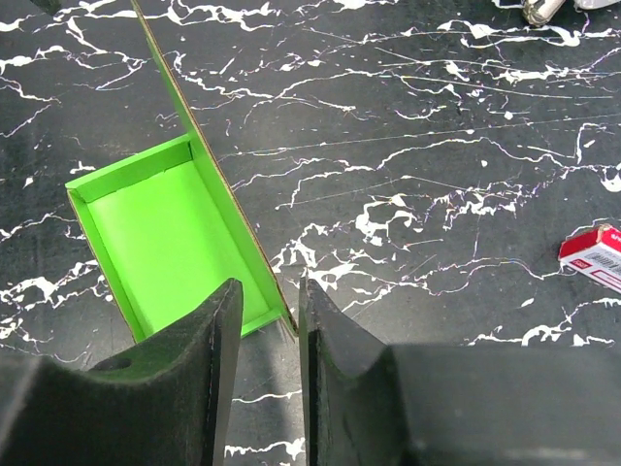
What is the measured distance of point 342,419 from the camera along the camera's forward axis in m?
0.053

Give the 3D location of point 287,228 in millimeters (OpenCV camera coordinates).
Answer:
(-15, -3, 279)

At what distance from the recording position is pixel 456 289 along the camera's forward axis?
28.1 centimetres

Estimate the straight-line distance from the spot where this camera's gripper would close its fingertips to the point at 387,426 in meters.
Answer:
0.108

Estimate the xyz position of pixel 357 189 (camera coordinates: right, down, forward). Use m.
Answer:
(0.032, -0.030, 0.294)

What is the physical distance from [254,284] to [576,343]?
21.3 cm

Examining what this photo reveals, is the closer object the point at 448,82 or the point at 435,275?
the point at 435,275

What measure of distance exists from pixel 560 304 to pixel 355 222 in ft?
0.481

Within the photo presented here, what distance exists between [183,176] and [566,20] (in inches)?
13.55

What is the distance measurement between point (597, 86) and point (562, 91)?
0.032 meters

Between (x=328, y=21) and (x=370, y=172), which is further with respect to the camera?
(x=328, y=21)

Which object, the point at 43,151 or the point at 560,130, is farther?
the point at 560,130

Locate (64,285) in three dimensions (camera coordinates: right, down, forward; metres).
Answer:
(-0.152, 0.033, 0.251)

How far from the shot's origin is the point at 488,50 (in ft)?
1.134

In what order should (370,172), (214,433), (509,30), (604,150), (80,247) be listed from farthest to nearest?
(509,30) > (604,150) > (370,172) > (80,247) > (214,433)

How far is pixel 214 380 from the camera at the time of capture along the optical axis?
100mm

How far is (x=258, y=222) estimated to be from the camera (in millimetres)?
278

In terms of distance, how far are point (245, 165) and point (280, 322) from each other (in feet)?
0.360

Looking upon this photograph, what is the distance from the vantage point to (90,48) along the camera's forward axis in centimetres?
30.4

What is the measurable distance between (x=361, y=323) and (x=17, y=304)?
0.211 metres

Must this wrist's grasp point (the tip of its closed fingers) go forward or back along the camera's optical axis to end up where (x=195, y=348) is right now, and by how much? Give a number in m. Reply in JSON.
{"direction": "back", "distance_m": 0.066}

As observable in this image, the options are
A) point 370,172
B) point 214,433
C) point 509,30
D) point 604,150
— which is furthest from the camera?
point 509,30

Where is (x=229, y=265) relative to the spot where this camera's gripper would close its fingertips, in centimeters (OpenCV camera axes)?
(-3.6, 0.1, 11.5)

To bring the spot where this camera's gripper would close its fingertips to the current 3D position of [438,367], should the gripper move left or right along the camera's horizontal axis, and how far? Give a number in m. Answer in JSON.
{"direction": "right", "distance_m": 0.025}

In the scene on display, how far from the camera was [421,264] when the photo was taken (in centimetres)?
28.3

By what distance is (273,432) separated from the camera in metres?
0.241

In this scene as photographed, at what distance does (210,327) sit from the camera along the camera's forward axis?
0.315ft
